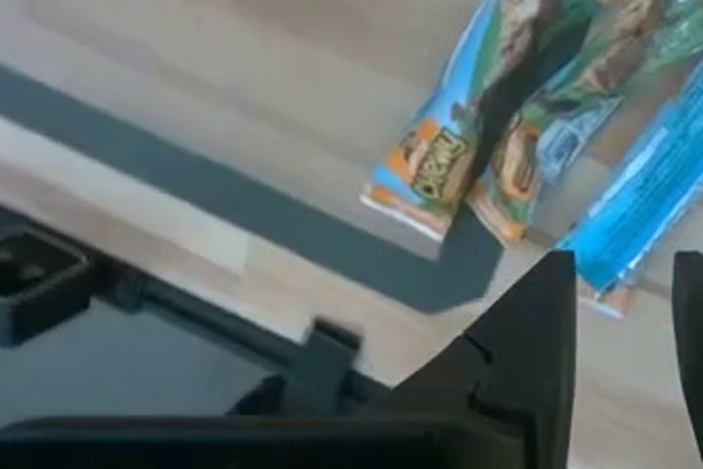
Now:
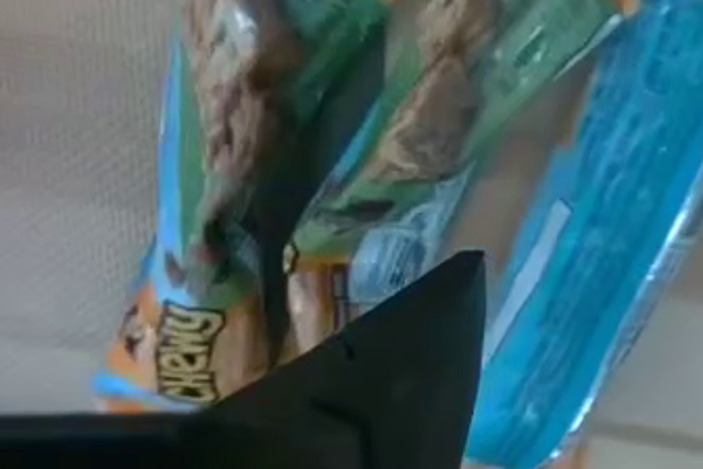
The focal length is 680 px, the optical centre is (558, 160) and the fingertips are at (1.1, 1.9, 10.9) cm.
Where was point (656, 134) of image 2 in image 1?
out of view
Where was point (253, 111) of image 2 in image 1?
[527, 38]
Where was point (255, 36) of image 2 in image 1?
[540, 3]
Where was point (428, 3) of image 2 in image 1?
[624, 8]
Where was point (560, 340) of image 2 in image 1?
[645, 201]
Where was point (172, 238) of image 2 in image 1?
[458, 94]
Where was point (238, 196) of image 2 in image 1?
[501, 81]
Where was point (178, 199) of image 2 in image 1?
[470, 73]
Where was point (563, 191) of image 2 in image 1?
[668, 121]
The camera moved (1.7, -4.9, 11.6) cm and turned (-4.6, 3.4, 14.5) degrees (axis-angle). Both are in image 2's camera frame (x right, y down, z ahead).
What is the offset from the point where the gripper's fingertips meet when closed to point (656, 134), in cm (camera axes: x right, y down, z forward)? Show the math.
In image 1: out of view, so can't triangulate
Depth ≈ 12.2 cm
Right of the camera = (x − centre x) × depth / focal length = (656 − 558) × 12.2 / 680 = 1.8 cm
Down from the camera = (y − centre y) × depth / focal length = (134 − 160) × 12.2 / 680 = -0.5 cm
From the fingertips = (right, down, depth) − fingertips = (1.8, -0.5, 12.2) − (1.1, 1.9, 10.9) = (0.7, -2.4, 1.3) cm
Between the fingers? no
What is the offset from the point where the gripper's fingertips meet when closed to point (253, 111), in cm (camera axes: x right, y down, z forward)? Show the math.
In image 1: (527, 38)
Lens distortion: small
Without the rotation = (527, 38) rotated by (4.6, -3.4, -14.5) degrees = (449, -2)
Shift in x = 449 − 253 = 196 px
Pixels from centre = 449 − 558 = -109 px
Depth = (focal length × move right − pixels from centre × move ahead) / shift = (680 × 1.7 − (-109) × 11.6) / 196 = (1156 − (-1264.4)) / 196 = 2420.4 / 196 = 12.3 cm
Right of the camera = (x − centre x) × depth / focal length = (253 − 558) × 12.3 / 680 = -5.5 cm
Down from the camera = (y − centre y) × depth / focal length = (111 − 160) × 12.3 / 680 = -0.9 cm
From the fingertips = (right, down, depth) − fingertips = (-5.5, -0.9, 12.3) − (1.1, 1.9, 10.9) = (-6.6, -2.8, 1.4) cm
Between the fingers? no
